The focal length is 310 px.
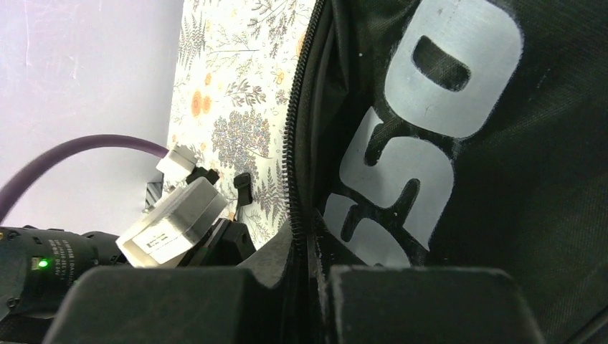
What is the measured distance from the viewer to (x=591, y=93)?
0.504ft

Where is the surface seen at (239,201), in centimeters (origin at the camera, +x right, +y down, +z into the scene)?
(-8.7, 3.3, 40.2)

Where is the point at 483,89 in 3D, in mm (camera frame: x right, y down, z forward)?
(104, -51, 180)

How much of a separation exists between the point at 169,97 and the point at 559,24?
66.1 centimetres

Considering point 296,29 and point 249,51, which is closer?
point 296,29

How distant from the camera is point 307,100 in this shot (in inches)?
4.50

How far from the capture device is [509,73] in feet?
0.570

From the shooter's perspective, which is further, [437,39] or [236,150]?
[236,150]

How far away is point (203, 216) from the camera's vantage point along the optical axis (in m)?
0.178

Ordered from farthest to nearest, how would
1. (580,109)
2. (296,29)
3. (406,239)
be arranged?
1. (296,29)
2. (406,239)
3. (580,109)

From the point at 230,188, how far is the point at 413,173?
0.969 ft

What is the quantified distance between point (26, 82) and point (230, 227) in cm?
56.6

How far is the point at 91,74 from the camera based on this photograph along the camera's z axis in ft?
1.937

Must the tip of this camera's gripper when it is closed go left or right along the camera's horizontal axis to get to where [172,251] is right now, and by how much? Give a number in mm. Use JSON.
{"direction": "left", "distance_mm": 75}

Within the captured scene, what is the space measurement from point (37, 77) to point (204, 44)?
0.323m

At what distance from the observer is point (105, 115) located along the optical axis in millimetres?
632

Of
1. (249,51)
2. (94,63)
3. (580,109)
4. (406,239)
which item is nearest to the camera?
(580,109)

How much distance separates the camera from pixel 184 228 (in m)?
0.169

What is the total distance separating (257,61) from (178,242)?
0.275 metres

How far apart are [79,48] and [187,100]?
9.16 inches

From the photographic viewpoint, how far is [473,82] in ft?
0.595

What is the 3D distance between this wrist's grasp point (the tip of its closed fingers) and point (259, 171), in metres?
0.236

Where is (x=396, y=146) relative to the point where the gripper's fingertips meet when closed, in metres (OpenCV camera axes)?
(0.057, -0.036, 0.045)

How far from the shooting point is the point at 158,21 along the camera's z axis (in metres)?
0.627

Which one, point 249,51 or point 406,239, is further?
point 249,51

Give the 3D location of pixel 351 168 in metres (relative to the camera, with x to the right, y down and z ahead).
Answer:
(0.027, -0.004, 0.186)

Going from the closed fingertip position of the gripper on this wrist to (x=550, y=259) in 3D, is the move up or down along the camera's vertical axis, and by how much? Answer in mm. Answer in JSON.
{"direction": "down", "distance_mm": 29}
